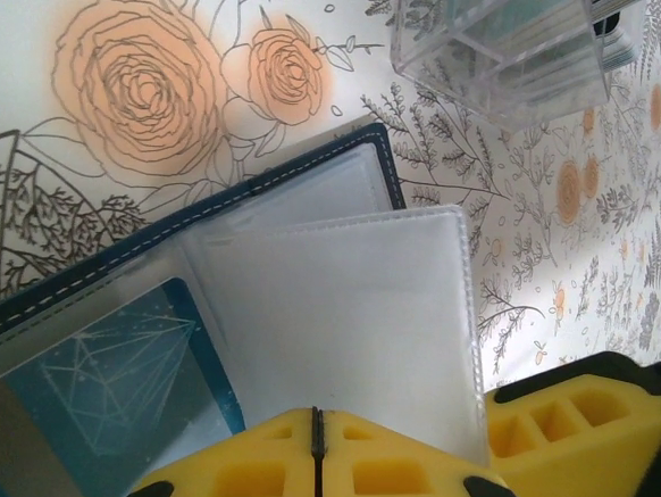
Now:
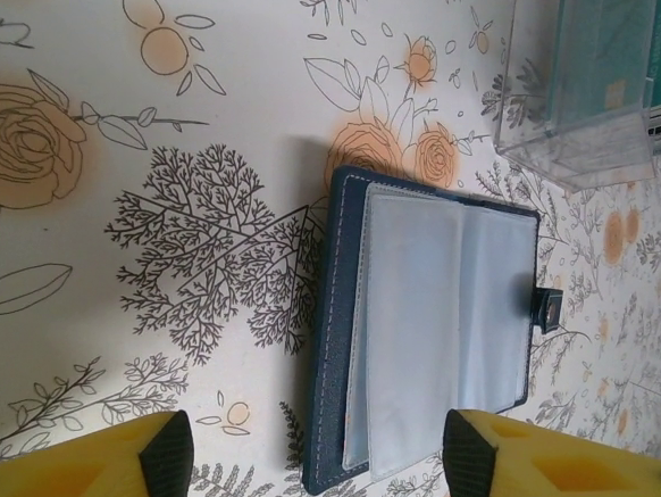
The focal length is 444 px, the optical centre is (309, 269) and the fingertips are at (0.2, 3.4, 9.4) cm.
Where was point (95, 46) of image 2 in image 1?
out of view
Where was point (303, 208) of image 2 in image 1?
[11, 135]
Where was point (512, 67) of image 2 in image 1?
out of view
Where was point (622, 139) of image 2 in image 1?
[559, 43]
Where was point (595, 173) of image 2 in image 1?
[535, 103]
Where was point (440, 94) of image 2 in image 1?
out of view
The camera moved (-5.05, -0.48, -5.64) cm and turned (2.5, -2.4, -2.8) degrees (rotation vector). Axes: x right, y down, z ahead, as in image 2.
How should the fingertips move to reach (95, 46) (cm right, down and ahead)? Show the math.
Same point in image 1: out of view, so can't triangulate
Depth: about 10.2 cm
Right of the camera = (x - centre x) * depth / focal length = (95 - 309) * 10.2 / 444 = -4.9 cm
Down from the camera = (y - centre y) * depth / focal length = (46 - 269) * 10.2 / 444 = -5.1 cm
From the fingertips = (right, down, depth) - fingertips = (-4.9, -5.1, 10.2) - (0.2, 3.4, 9.4) = (-5.1, -8.5, 0.8) cm
Would closing now pinch that exact spot? no
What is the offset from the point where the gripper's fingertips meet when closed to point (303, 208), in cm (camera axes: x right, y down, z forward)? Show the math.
Same point in image 1: (11, 135)
Lens distortion: small
With the camera's turn undone = (11, 135) rotated by (-2.5, 2.4, 2.8) degrees = (47, 146)
Shift in x = 47 - 303 = -256 px
Pixels from centre = 47 - 309 = -262 px
Depth = (focal length * move right - pixels from centre * move ahead) / shift = (444 * (-5.05) - (-262) * (-5.64)) / (-256) = (-2242.2 - 1477.68) / (-256) = -3719.88 / (-256) = 14.5 cm
Right of the camera = (x - centre x) * depth / focal length = (303 - 309) * 14.5 / 444 = -0.2 cm
Down from the camera = (y - centre y) * depth / focal length = (208 - 269) * 14.5 / 444 = -2.0 cm
From the fingertips = (right, down, depth) - fingertips = (-0.2, -2.0, 14.5) - (0.2, 3.4, 9.4) = (-0.4, -5.4, 5.1) cm
Would closing now pinch that exact spot? no
